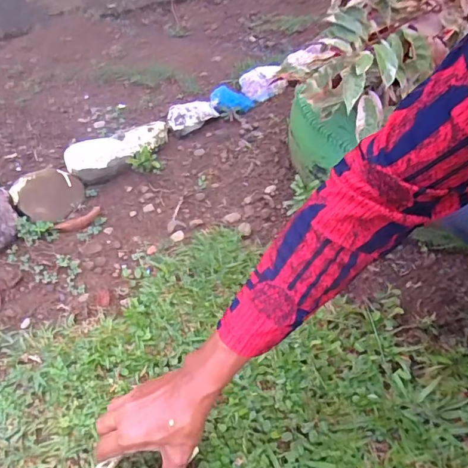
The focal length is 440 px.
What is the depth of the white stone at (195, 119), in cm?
104.2
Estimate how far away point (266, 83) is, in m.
1.106
